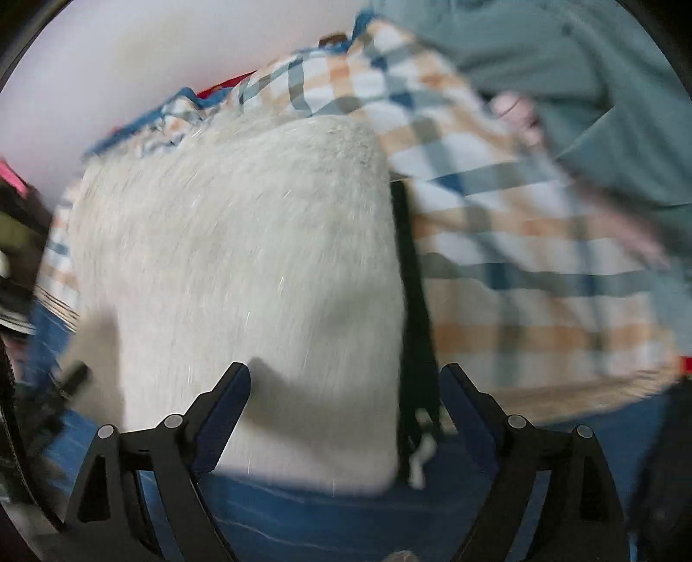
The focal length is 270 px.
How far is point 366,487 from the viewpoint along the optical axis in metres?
0.097

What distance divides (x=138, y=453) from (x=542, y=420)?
0.542 feet

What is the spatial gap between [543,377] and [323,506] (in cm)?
12.2

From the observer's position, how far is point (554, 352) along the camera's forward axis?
0.102 meters

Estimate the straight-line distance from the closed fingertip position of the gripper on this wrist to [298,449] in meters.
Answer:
0.046

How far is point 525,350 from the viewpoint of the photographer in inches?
4.16

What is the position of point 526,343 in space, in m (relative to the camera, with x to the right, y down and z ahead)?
(0.088, 0.024, 0.106)

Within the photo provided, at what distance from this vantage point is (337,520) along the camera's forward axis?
0.092 meters

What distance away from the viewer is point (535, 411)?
0.097 m

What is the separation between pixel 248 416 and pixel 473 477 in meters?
0.108

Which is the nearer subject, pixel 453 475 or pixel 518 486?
pixel 518 486

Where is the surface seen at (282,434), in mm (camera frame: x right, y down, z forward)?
(-26, 60, 103)

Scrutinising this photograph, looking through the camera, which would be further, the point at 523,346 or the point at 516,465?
the point at 523,346

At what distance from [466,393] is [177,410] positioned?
134 mm

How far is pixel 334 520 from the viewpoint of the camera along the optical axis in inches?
3.63

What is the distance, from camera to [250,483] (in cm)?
10.1

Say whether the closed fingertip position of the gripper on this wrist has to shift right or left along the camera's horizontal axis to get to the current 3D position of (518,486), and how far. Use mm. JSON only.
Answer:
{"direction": "right", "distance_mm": 41}

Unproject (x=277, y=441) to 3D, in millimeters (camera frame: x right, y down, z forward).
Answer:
(-29, 64, 102)

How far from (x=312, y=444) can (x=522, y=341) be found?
0.353ft

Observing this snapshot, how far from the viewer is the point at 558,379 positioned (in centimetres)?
9.8

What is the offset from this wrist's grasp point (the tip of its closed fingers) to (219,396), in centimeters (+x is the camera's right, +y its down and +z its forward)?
(-4.5, 0.0, -4.5)

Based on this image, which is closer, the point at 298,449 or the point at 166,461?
the point at 166,461

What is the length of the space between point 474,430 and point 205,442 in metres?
0.088

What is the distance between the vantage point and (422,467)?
98mm
